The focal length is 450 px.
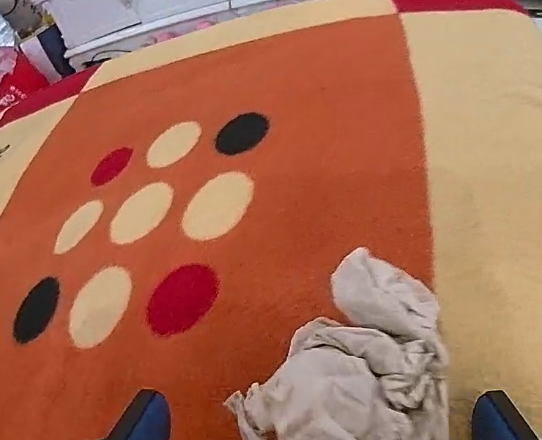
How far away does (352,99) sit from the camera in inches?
8.85

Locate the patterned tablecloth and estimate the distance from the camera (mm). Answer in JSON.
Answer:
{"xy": [308, 139], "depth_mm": 212}

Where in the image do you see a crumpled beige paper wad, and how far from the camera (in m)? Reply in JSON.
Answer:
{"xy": [352, 417], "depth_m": 0.081}

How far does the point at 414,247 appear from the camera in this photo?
0.15 m

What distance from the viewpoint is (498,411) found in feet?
0.29

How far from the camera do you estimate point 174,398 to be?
14.0cm

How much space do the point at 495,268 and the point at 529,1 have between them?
157.0cm

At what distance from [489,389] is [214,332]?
92 mm

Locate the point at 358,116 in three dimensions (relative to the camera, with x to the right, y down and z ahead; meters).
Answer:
(0.042, -0.051, 0.214)

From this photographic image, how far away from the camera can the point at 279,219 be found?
182 mm

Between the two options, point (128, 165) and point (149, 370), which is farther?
point (128, 165)

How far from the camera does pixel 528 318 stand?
121 mm

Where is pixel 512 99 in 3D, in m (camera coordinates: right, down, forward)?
(0.115, -0.063, 0.194)

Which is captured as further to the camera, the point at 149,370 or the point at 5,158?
the point at 5,158

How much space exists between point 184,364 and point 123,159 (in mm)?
148

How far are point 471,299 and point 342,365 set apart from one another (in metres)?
0.06

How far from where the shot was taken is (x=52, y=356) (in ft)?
0.56

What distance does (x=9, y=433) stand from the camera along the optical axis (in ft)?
0.49

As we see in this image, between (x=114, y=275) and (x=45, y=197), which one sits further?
(x=45, y=197)
